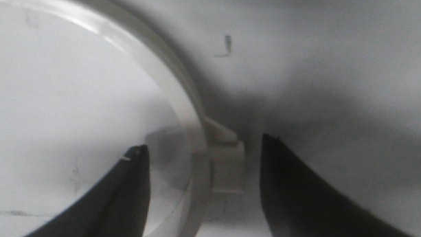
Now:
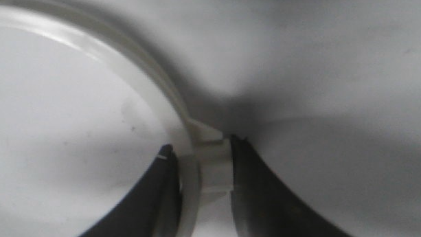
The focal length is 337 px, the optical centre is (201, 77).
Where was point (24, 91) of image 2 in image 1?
out of view
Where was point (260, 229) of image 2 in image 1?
on the gripper
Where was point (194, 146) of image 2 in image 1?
moved
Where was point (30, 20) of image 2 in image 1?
moved
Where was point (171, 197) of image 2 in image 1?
on the gripper
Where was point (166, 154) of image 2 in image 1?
on the gripper
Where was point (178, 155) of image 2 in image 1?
on the gripper
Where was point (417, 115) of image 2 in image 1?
out of view
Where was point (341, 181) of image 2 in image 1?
out of view
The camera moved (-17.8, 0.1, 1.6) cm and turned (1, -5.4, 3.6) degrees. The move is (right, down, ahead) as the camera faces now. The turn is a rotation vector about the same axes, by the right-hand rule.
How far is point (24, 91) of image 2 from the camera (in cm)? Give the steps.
In image 1: out of view, so can't triangulate
Depth ≈ 12.8 cm
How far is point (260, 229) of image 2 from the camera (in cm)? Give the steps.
In image 1: it moves with the camera, so can't triangulate
Depth ≈ 7.4 cm
